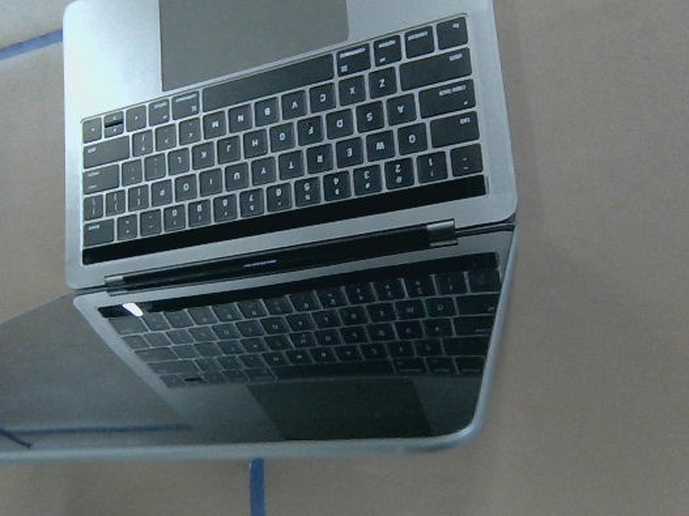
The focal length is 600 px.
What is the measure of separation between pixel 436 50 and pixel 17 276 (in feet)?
1.110

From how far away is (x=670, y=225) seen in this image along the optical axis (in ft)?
0.963

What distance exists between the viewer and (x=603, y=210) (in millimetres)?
306

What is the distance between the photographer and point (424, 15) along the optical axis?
13.69 inches

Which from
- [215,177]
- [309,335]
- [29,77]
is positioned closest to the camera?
[309,335]

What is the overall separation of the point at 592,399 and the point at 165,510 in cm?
26.4

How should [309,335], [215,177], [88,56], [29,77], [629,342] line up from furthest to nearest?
[29,77] → [88,56] → [215,177] → [629,342] → [309,335]

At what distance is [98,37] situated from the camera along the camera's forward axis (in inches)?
17.33

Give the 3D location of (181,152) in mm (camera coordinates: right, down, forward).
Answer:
(-107, -69, 399)

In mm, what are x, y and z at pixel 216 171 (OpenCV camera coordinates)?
(-81, -55, 386)

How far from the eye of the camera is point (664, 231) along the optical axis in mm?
294

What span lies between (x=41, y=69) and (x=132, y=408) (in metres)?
0.359

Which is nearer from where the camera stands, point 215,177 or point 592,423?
point 592,423

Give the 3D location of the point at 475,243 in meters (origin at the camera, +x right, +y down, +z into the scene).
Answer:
(0.069, -0.008, 0.320)

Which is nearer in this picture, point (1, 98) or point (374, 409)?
point (374, 409)

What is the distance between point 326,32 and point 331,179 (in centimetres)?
9.3

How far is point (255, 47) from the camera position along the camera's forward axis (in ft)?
1.275

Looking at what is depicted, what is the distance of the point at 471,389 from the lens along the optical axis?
0.157m

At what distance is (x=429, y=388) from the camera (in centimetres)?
17.1

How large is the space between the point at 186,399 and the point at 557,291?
193 millimetres

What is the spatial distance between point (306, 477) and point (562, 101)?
0.827ft

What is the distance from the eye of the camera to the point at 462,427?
0.134m

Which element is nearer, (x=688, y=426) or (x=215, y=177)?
(x=688, y=426)
